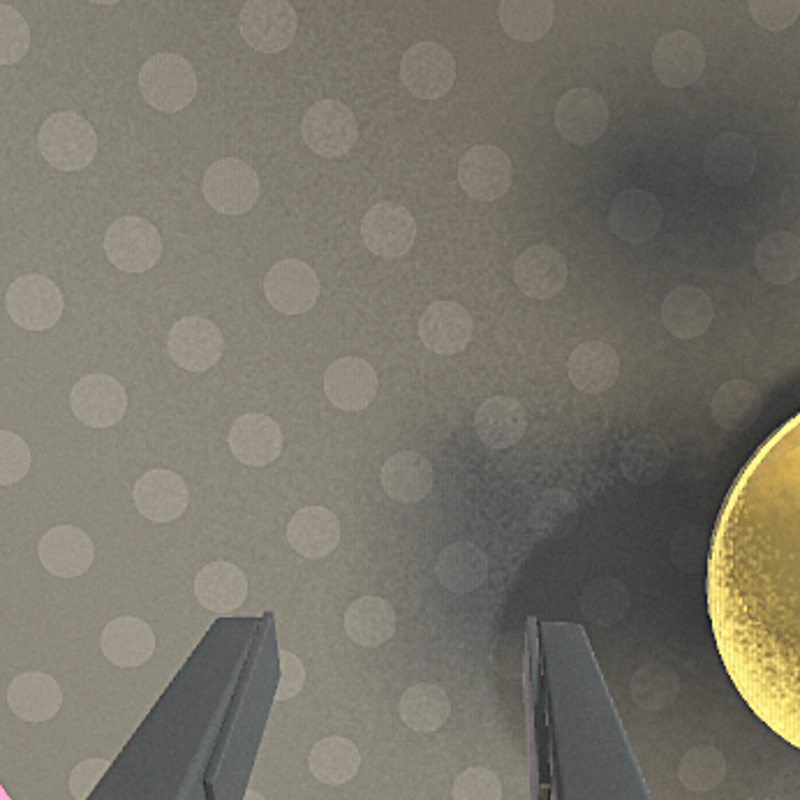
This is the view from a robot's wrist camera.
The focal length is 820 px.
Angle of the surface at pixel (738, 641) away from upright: 28°
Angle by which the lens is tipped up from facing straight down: 4°
